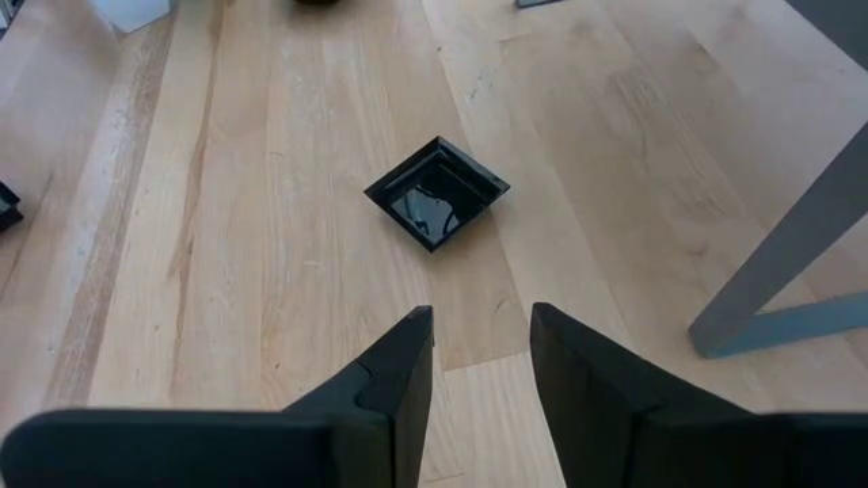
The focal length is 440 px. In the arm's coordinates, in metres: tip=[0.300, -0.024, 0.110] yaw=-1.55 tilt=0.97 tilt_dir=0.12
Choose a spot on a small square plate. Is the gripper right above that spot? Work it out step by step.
Small square plate: at (437, 193)
Spot straight below the gripper: (493, 426)
Offset right in the image ≈ -0.023 m
Offset up in the image ≈ 0.133 m
Image right, in the arm's axes = (cos(yaw), sin(yaw)) = (cos(-1.55), sin(-1.55)) = (0.021, -1.000)
Image up, in the arm's axes = (-sin(yaw), cos(yaw)) = (1.000, 0.021)
Move = offset right · image right + offset up · image up = -0.023 · (0.021, -1.000) + 0.133 · (1.000, 0.021) = (0.133, 0.026) m
Goal = tip + move = (0.300, -0.024) + (0.133, 0.026) = (0.433, 0.002) m
Length of the move = √(0.133² + 0.026²) = 0.136 m
Lined up (within 0.02 m)? 0.136 ≥ 0.02, so no
